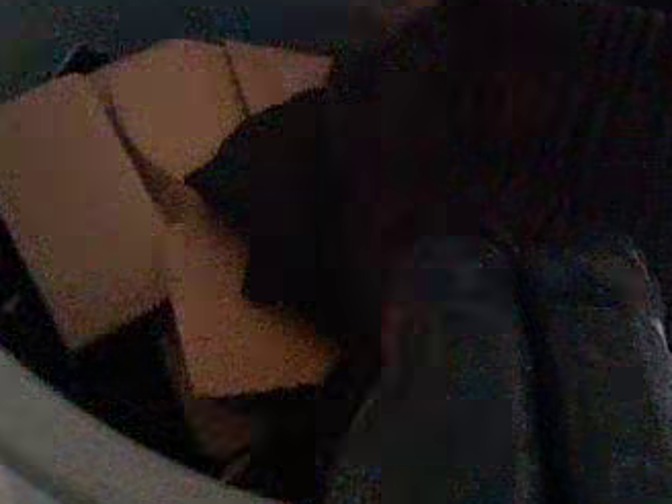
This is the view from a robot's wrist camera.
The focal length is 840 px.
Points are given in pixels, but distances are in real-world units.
- Measure how far point <246, 187> and point <132, 121> are from each other.
- 60mm
- How far back from the lens is point <132, 121>?
- 305mm
- What is the Euclidean distance between point <236, 54> and point <87, 285>?
- 101mm
- Point <236, 54> is further than point <246, 187> by how much?
- 49mm
